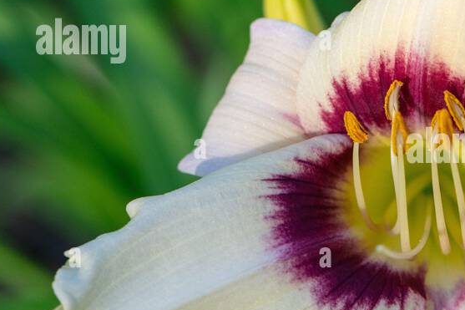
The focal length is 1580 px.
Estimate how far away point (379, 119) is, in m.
0.273
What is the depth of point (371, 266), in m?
0.274
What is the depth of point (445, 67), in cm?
26.0
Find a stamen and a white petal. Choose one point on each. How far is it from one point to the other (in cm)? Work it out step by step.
Stamen: pixel (437, 176), depth ≈ 26.9 cm
White petal: pixel (220, 282), depth ≈ 25.7 cm
Gap in the image plane ≈ 3.9 cm
Depth gap = 26.9 − 25.7 = 1.2 cm
Total distance = √(gap in the image plane² + depth gap²) = √(3.9² + 1.2²) = 4.1 cm
